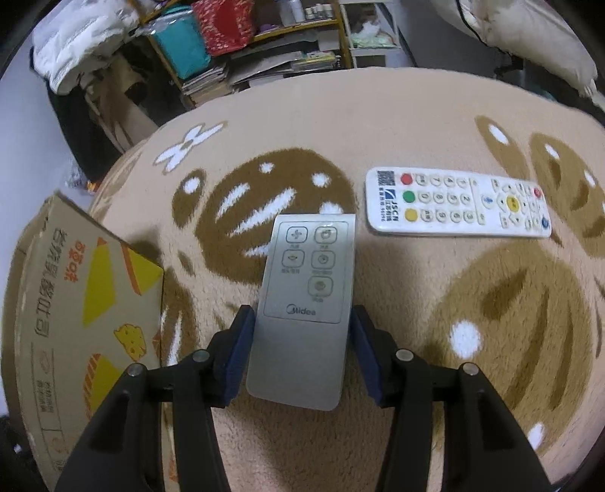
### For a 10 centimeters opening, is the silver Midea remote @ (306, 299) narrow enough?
yes

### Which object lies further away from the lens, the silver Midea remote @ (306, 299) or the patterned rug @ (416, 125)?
the patterned rug

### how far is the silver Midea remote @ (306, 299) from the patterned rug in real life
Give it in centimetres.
17.4 centimeters

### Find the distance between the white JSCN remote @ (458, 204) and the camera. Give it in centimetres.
11.2 centimeters

